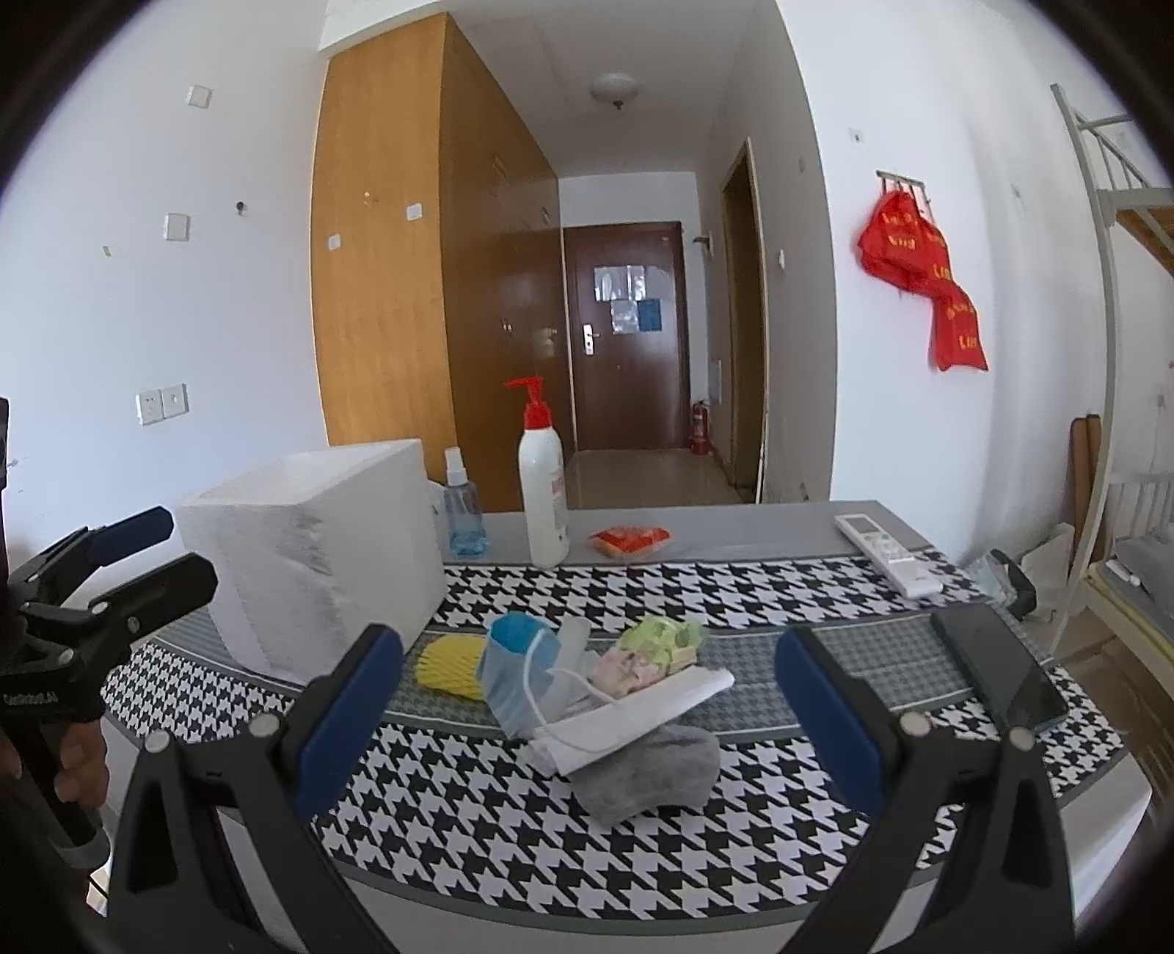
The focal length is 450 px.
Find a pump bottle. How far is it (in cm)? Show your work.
Pixel: (543, 487)
Edge pixels: (519, 474), (564, 468)
Apparent size = √((564 - 519)² + (474 - 468)²) = 45 px
Real size ≈ 4.7 cm
Depth = focal length · real size / apparent size = 450 · 4.7 / 45 = 47.0 cm
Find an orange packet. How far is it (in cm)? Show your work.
Pixel: (630, 541)
Edge pixels: (592, 543), (668, 539)
Apparent size = √((668 - 592)² + (543 - 539)²) = 76 px
Real size ≈ 8.5 cm
Depth = focal length · real size / apparent size = 450 · 8.5 / 76 = 50.3 cm
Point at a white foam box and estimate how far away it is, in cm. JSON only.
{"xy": [316, 553], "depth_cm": 24.4}
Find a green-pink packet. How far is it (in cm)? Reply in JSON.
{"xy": [656, 649], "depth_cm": 28.7}
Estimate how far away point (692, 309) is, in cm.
354.4
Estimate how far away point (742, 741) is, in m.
0.239
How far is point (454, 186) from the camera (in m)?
1.335
